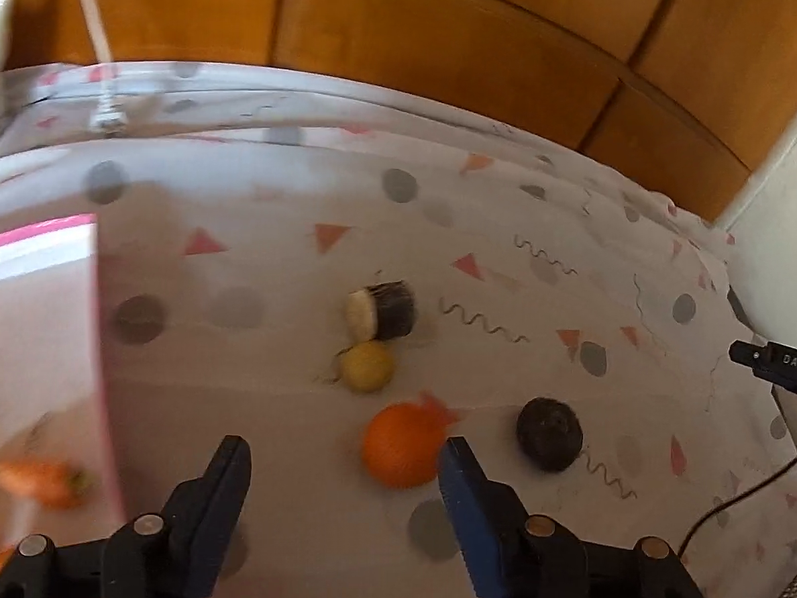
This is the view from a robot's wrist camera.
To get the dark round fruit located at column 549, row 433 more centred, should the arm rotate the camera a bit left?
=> no
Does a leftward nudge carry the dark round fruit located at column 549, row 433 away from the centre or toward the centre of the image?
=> toward the centre
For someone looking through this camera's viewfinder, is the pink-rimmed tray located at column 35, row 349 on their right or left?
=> left
